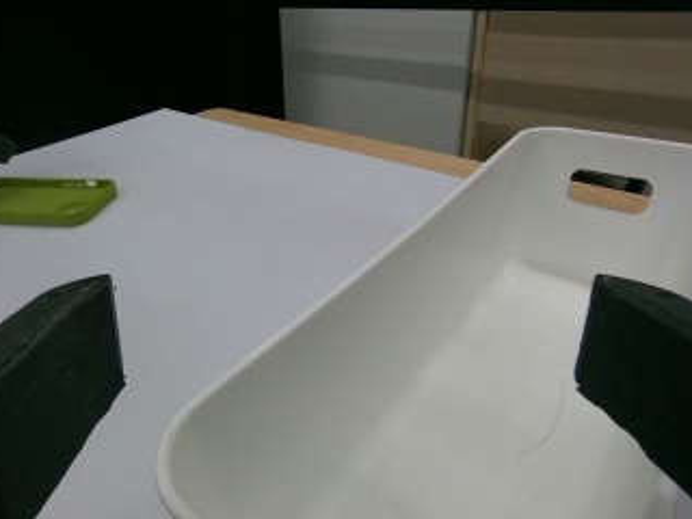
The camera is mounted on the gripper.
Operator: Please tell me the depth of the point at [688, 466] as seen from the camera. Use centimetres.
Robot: Roughly 7 centimetres
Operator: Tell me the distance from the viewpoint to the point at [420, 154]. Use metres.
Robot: Roughly 0.56 metres
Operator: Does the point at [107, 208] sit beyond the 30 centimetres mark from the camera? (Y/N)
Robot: Y
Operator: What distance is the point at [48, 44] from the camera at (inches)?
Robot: Roughly 39 inches
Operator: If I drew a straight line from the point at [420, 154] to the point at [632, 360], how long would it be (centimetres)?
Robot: Roughly 50 centimetres
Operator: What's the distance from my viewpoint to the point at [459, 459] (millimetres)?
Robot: Roughly 207 millimetres
